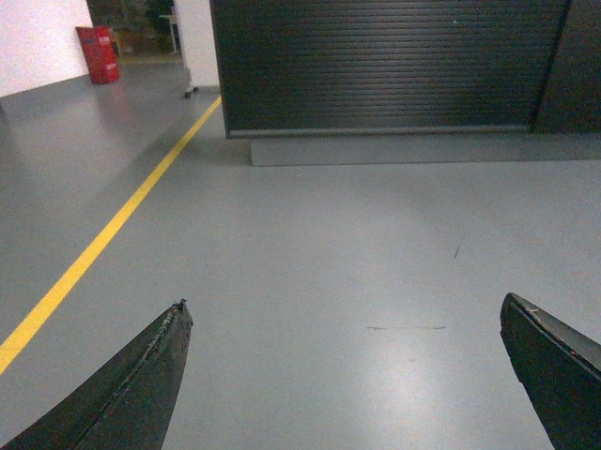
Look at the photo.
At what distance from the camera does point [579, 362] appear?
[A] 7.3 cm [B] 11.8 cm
A
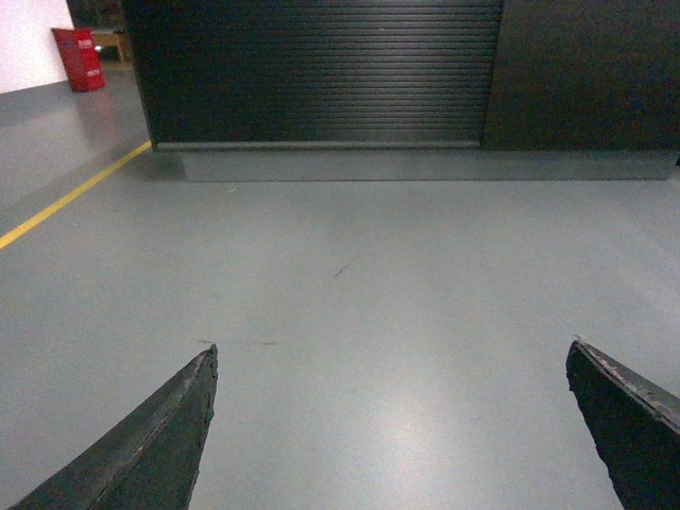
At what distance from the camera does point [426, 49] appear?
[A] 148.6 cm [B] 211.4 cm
A
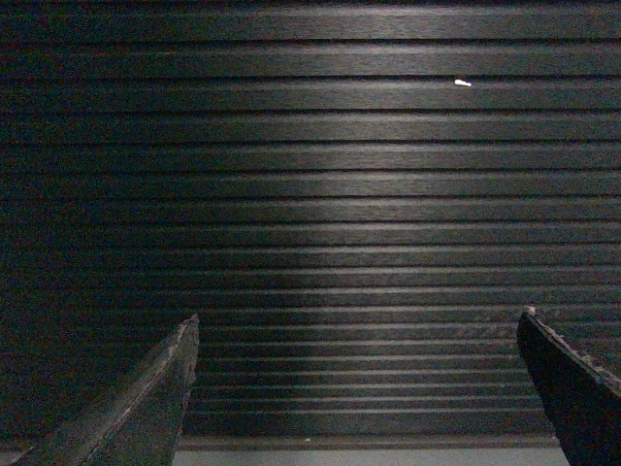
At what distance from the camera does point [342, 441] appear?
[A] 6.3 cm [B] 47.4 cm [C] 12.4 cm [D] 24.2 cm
B
